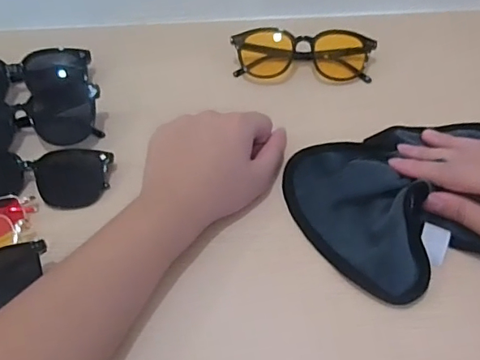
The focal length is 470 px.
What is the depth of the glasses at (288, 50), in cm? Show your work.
Opposite edges: (231, 44), (376, 48)
Real size: about 14.9 cm
Size in pixels = sqrt((376 - 231)^2 + (48 - 44)^2) = 145 px
Depth = focal length * real size / size in pixels = 470 * 14.9 / 145 = 48.3 cm
